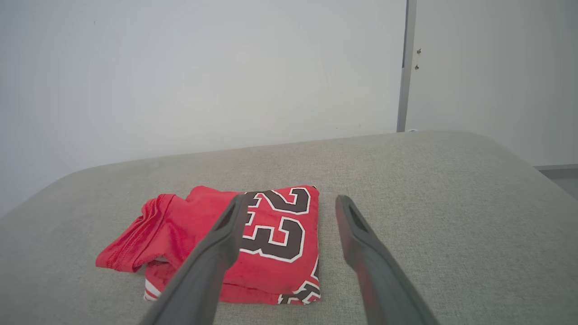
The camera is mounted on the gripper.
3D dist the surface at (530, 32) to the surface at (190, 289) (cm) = 83.7
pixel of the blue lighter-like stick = blue lighter-like stick not found
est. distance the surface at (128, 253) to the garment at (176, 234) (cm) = 4.6
